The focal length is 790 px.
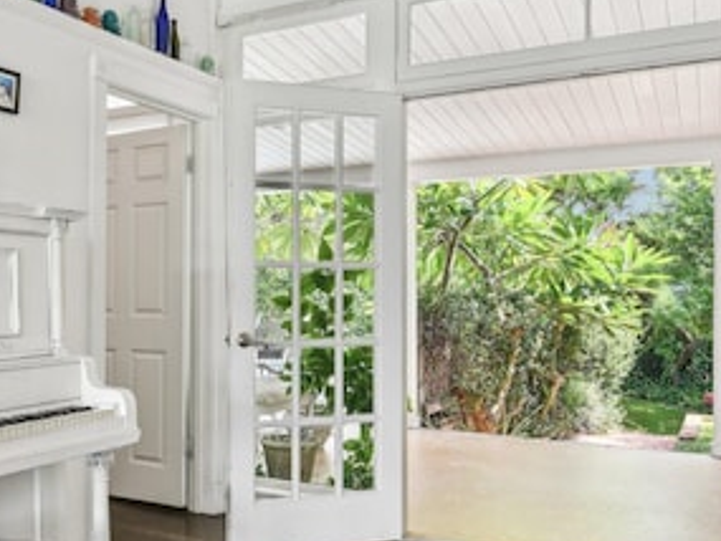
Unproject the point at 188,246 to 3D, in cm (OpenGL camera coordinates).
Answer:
(-88, 12, -394)

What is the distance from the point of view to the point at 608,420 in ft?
27.9

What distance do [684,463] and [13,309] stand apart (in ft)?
16.9

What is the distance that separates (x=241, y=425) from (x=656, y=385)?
6.80 m

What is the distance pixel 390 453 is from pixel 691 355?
249 inches

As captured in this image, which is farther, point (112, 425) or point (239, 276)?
point (239, 276)

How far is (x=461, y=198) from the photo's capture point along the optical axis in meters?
8.38

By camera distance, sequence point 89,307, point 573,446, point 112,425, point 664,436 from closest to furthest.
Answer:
point 112,425
point 89,307
point 573,446
point 664,436

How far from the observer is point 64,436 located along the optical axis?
6.88 feet

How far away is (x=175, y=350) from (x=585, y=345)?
17.7 feet

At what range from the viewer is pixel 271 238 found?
3466 millimetres

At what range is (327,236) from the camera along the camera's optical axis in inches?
140

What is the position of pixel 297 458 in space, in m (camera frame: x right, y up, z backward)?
(-0.29, -0.83, -3.44)

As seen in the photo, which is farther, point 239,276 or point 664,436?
point 664,436

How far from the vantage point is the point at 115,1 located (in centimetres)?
336

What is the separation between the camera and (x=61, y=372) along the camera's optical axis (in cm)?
236

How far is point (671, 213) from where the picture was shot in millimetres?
9223

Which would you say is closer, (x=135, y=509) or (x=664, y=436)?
(x=135, y=509)

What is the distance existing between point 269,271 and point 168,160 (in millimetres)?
1040

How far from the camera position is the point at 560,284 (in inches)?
325

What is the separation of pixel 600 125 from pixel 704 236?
3.25 m

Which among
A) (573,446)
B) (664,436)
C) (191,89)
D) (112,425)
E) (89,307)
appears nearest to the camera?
(112,425)

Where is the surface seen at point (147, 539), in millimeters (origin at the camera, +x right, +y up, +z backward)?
(-985, -1243, -3511)
